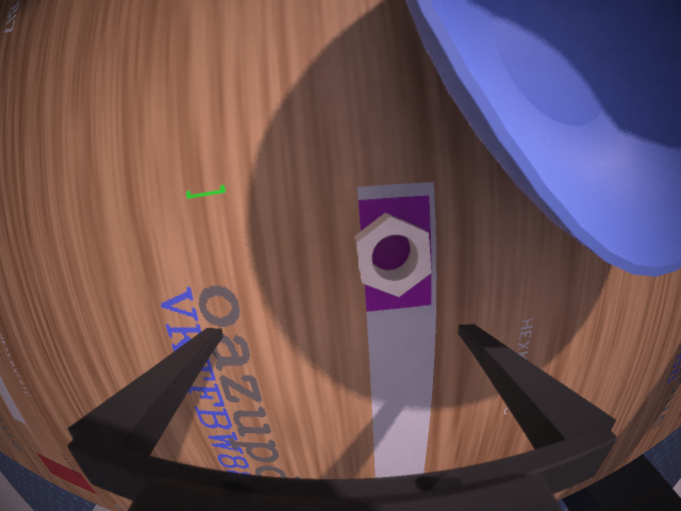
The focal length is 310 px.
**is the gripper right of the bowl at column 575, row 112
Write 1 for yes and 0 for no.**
0

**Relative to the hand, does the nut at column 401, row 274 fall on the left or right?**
Right, judging by the image.

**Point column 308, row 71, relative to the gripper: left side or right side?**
Easy: left.

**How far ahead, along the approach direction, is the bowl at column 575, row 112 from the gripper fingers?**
Roughly 0.7 centimeters.

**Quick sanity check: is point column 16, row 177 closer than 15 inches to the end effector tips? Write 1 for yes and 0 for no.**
1

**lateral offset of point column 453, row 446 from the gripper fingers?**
Best guess: 6.6 centimeters right.

